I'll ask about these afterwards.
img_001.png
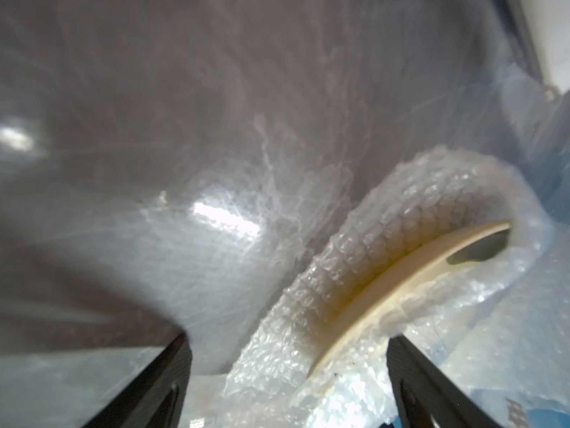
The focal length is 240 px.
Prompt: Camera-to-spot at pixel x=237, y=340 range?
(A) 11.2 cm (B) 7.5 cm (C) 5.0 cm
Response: A

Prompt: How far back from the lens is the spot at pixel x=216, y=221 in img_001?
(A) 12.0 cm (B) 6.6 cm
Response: B

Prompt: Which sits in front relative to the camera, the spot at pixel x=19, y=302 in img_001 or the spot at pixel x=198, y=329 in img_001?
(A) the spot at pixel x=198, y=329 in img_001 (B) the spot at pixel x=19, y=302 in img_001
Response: B

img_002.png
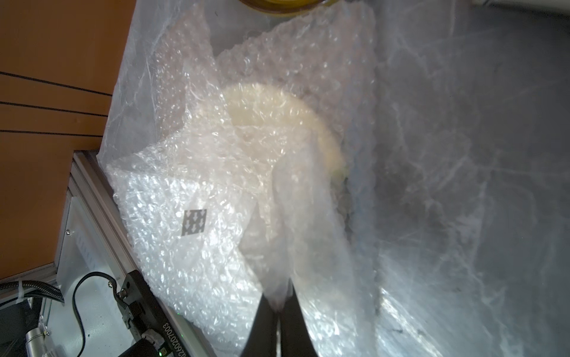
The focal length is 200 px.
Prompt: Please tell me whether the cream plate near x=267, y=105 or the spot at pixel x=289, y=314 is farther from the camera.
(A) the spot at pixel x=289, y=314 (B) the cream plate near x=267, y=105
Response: B

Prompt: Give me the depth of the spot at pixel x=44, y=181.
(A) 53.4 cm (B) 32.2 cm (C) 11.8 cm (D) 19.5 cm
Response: B

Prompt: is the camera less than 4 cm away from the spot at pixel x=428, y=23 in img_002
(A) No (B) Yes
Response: A

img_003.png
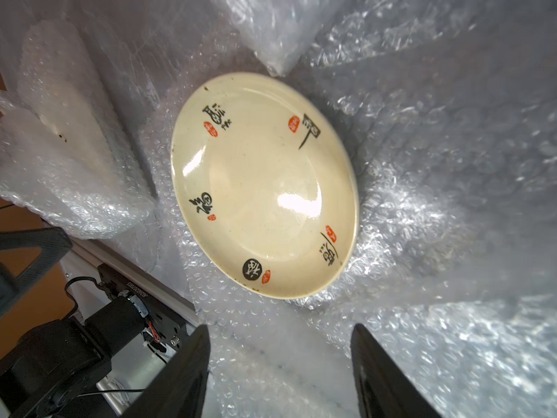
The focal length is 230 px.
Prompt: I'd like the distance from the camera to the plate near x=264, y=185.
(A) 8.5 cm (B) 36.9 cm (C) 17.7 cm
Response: C

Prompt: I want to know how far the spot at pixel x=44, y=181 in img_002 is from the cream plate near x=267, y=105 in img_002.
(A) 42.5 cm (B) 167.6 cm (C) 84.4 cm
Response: A

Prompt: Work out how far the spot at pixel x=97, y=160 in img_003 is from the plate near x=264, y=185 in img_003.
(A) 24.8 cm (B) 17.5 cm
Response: B

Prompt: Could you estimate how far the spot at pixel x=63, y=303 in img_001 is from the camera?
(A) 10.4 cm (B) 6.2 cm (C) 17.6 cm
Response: B

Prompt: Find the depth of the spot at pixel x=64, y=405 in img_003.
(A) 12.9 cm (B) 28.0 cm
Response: B

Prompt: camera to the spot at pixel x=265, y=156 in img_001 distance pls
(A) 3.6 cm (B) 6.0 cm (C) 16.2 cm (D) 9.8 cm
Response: B

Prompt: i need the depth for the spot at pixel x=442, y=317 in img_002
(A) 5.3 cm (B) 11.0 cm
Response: B

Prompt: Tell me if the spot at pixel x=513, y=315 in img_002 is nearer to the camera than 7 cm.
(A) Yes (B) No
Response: B

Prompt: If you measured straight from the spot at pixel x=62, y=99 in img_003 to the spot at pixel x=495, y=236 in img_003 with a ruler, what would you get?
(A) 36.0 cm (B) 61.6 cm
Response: A

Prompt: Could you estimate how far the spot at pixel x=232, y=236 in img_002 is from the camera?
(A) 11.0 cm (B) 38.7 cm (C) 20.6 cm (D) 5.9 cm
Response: A

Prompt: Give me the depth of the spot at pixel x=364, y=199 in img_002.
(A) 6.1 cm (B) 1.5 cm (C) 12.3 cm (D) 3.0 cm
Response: C

